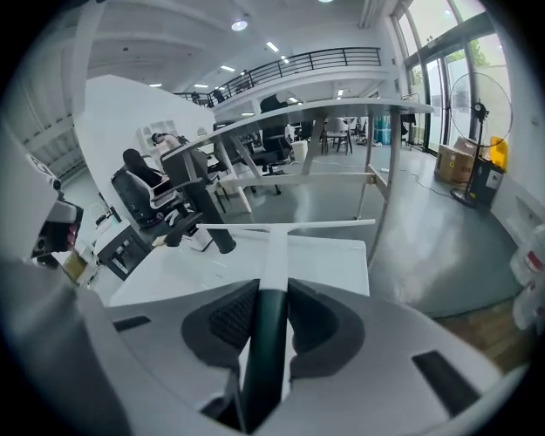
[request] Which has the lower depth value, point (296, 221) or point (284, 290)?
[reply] It's point (284, 290).
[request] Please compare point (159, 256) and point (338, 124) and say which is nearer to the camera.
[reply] It's point (159, 256).
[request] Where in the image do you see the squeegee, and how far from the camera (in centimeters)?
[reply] (273, 252), 12 cm
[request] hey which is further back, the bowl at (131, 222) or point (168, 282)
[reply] I don't see the bowl anywhere in the frame.
